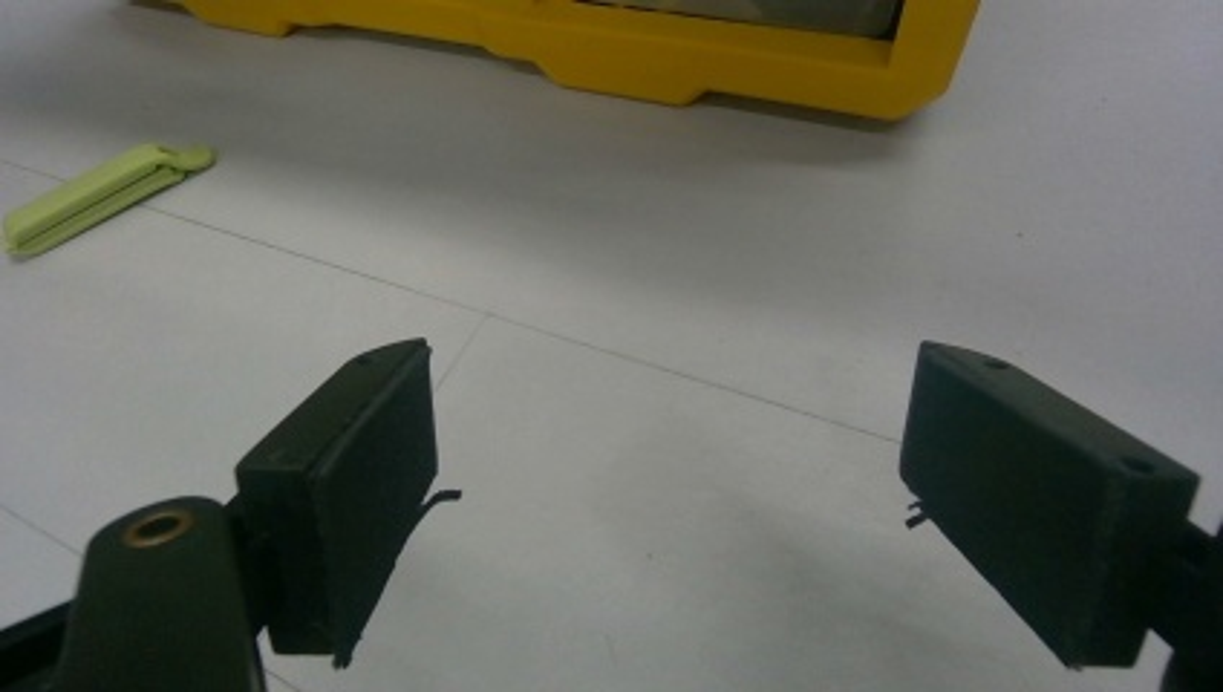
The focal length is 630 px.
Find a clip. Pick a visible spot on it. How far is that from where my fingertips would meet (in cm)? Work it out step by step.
Where the fingertips would meet: at (660, 382), depth ≈ 11.2 cm
Clip: at (99, 185), depth ≈ 20.4 cm
Forward = object depth - fingertip depth = 20.4 - 11.2 = 9.2 cm
Right of the fingertips ≈ -17.6 cm
Down from the fingertips ≈ -5.9 cm
Straight-line distance = √(forward² + right² + down²) = √(9.2² + (-17.6)² + (-5.9)²) = 20.7 cm
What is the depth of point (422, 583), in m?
0.127
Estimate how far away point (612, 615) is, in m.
0.120
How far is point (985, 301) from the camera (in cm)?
15.5
